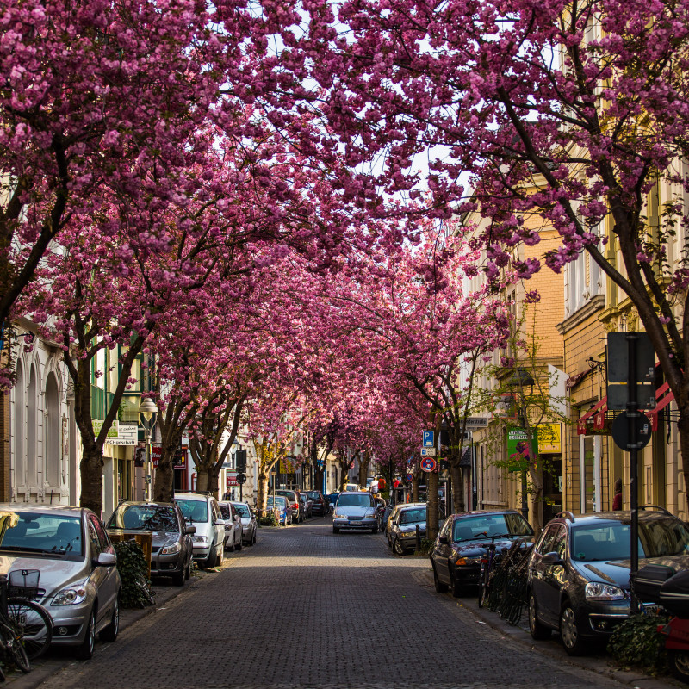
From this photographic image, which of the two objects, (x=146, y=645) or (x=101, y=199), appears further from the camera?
(x=146, y=645)

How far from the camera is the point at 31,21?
33.3 feet

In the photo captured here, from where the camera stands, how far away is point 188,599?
2136cm

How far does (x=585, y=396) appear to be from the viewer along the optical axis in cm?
2908

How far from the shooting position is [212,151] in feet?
67.5

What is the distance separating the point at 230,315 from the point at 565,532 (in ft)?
37.6

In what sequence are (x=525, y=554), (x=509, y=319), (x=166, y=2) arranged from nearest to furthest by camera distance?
1. (x=166, y=2)
2. (x=525, y=554)
3. (x=509, y=319)

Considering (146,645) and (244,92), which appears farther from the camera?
(146,645)

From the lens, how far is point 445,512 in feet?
147

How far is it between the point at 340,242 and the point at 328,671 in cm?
570

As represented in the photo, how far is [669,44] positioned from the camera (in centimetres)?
1220

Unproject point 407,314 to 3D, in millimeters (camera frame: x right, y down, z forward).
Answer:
(1682, -790, 32375)

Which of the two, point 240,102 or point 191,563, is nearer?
point 240,102

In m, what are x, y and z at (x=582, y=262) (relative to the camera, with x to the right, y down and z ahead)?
(5.84, -2.02, 29.86)

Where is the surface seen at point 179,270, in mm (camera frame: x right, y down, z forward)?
(-2070, -924, 15289)

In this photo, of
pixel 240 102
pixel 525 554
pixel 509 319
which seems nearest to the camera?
pixel 240 102

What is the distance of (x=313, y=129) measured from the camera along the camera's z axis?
13539mm

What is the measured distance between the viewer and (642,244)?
14.7 metres

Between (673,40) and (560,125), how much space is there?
59.7 inches

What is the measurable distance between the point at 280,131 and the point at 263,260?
11.4 ft

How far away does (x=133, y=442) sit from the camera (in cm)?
3184

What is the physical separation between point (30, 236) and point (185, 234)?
487cm

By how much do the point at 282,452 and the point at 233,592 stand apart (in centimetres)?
3962
